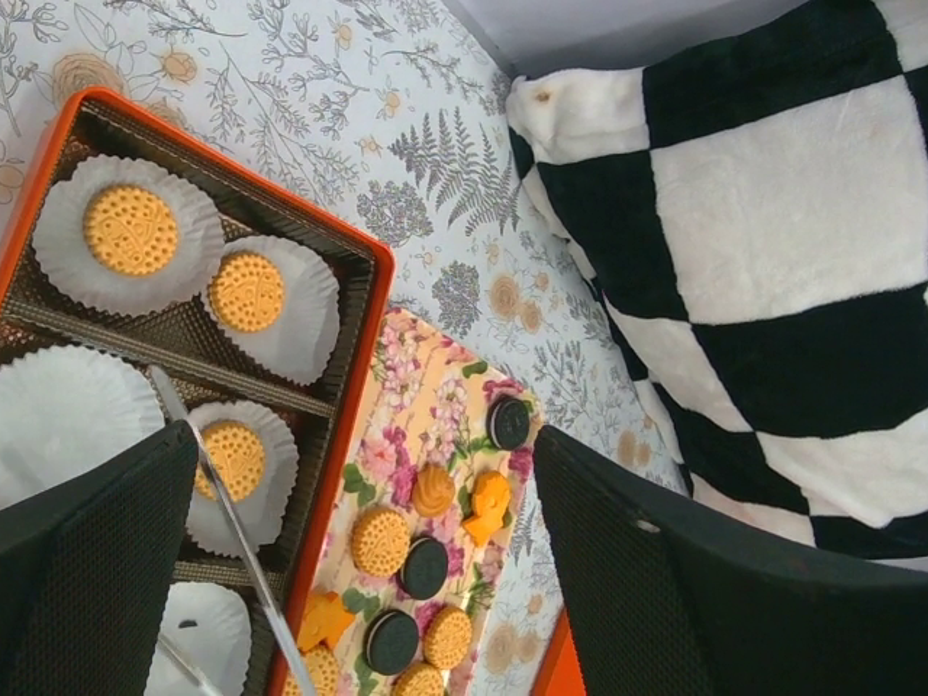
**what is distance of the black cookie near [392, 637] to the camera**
Around 45.1 centimeters.

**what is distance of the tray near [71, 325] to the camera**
Around 28.0 centimeters.

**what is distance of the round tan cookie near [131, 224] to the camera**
Around 33.1 centimeters.

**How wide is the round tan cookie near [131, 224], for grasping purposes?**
About 4.8 centimeters across.

